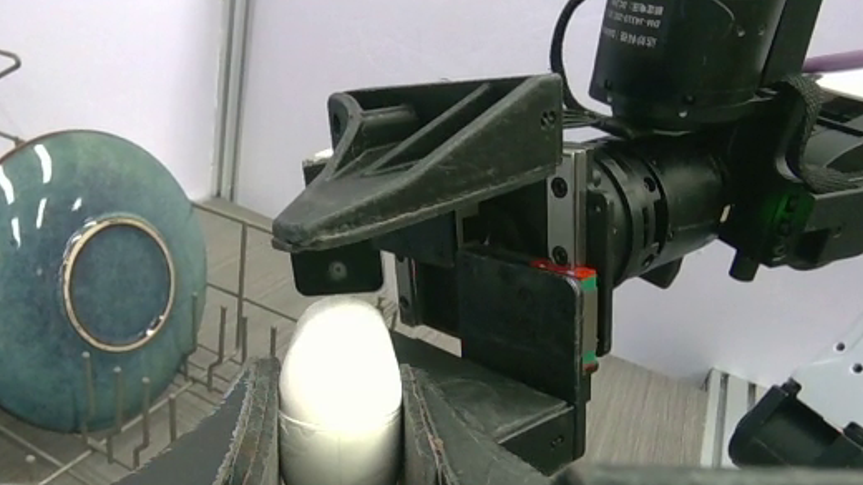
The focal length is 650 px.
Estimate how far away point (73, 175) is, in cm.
42.1
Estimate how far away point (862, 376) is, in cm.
40.5
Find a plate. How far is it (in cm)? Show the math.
Pixel: (77, 276)
Opposite edges: (74, 132), (74, 431)
Span in the image = 431 - 132 = 299 px
Real span ≈ 20.1 cm
Depth = focal length × real span / span in the image = 650 × 20.1 / 299 = 43.7 cm
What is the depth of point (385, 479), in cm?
12.4
